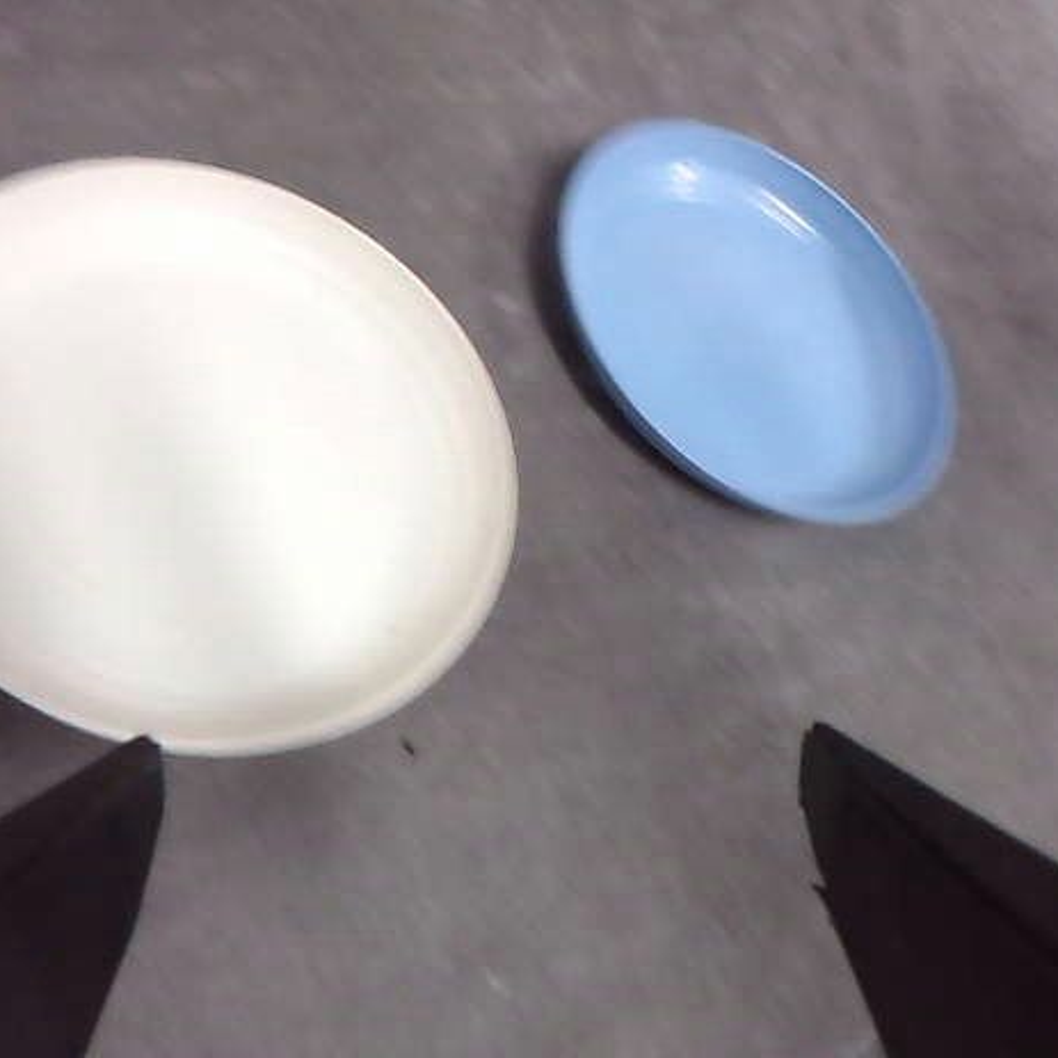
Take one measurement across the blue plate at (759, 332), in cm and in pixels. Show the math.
Actual size ~ 20.8 cm
Opposite edges: (601, 142), (905, 507)
Size in the image = sqrt((905 - 601)**2 + (507 - 142)**2) = 475 px
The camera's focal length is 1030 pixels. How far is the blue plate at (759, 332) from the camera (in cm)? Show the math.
Depth = focal length * actual size / size in the image = 1030 * 20.8 / 475 = 45.1 cm
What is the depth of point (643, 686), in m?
0.383
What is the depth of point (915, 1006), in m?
0.096
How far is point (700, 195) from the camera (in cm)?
50.4
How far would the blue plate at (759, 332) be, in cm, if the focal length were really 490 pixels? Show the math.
Depth = focal length * actual size / size in the image = 490 * 20.8 / 475 = 21.5 cm
